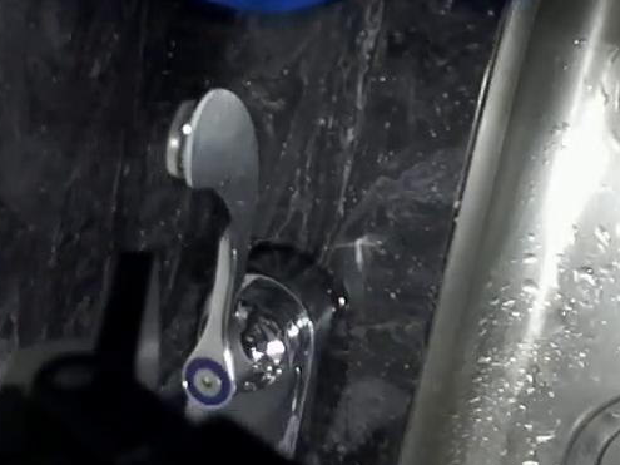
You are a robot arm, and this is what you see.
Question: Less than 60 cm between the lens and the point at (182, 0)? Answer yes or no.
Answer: yes

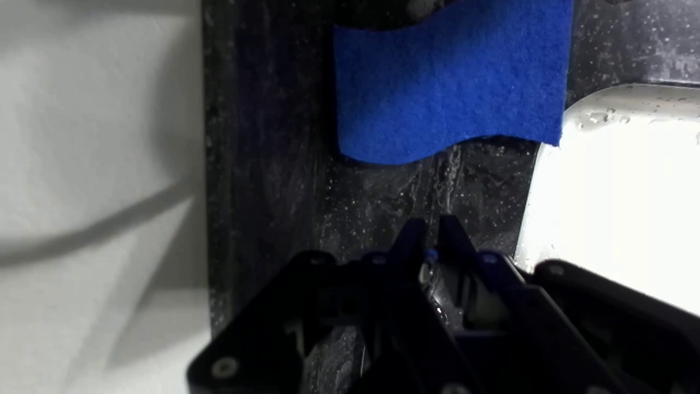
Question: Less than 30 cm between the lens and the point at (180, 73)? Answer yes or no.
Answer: yes

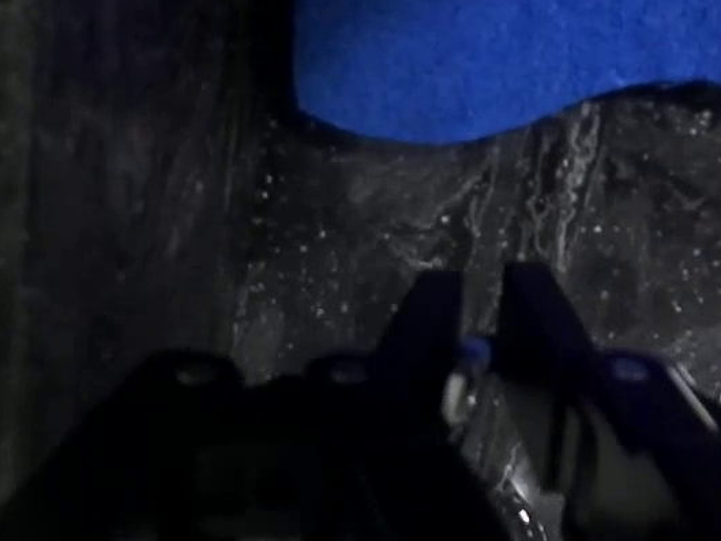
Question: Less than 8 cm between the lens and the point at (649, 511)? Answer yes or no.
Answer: no

